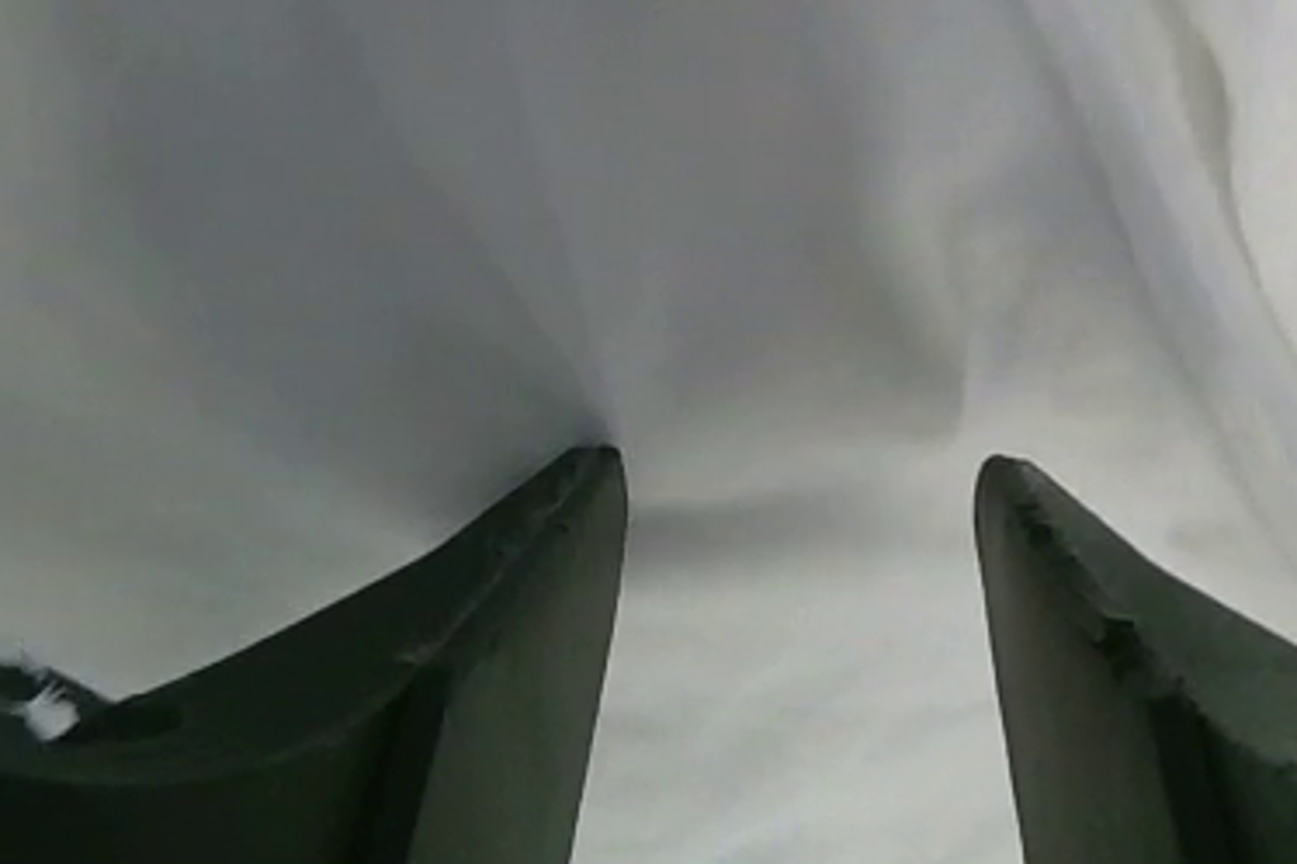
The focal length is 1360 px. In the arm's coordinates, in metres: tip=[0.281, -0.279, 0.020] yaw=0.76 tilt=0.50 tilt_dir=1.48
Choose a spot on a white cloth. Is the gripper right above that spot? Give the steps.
White cloth: pixel (365, 1)
Where the gripper would land: (761, 450)
Gap right in the picture ≈ -0.035 m
Gap up in the picture ≈ 0.056 m
Picture right, in the arm's axes = (cos(yaw), sin(yaw)) = (cos(0.76), sin(0.76)) = (0.725, 0.689)
Picture up, in the arm's axes = (-sin(yaw), cos(yaw)) = (-0.689, 0.725)
Move = gap right × picture right + gap up × picture up = -0.035 × (0.725, 0.689) + 0.056 × (-0.689, 0.725) = (-0.064, 0.016) m
New position = tip + move = (0.281, -0.279) + (-0.064, 0.016) = (0.217, -0.263) m
Distance to move = √((-0.064)² + 0.016²) = 0.066 m
Lined up (within 0.02 m)? 0.066 ≥ 0.02, so no
